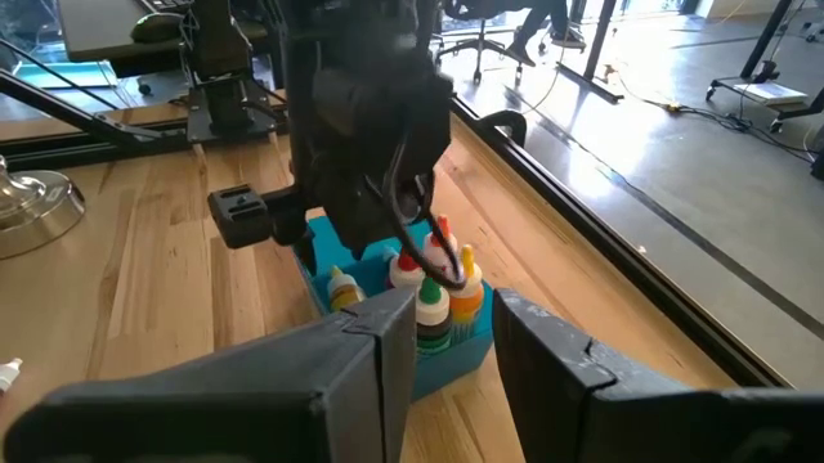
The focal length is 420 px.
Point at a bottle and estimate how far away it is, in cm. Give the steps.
Position in the image: (468, 306)
Endpoints: (466, 245), (466, 338)
Size in pixels = 338 − 245 = 93 px
Real size ≈ 7.1 cm
Depth = focal length × real size ÷ size in pixels = 420 × 7.1 ÷ 93 = 32.1 cm
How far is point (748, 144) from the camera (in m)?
2.465
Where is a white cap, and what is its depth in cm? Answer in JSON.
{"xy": [9, 371], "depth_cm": 33.0}
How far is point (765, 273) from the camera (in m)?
1.651
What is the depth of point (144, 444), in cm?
3.6
